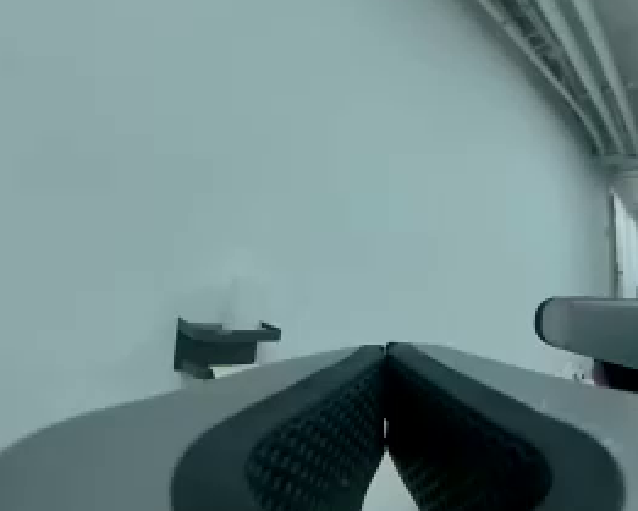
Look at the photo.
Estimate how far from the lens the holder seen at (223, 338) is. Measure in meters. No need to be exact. 0.69 meters.
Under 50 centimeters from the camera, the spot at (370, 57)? no
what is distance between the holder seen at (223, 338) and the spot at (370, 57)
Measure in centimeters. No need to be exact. Just about 92 centimeters.
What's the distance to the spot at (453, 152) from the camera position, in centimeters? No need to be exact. The spot at (453, 152) sits about 137 centimeters away.
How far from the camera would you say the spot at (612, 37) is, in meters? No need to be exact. The depth is 1.88 meters.
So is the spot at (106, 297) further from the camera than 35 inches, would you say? no
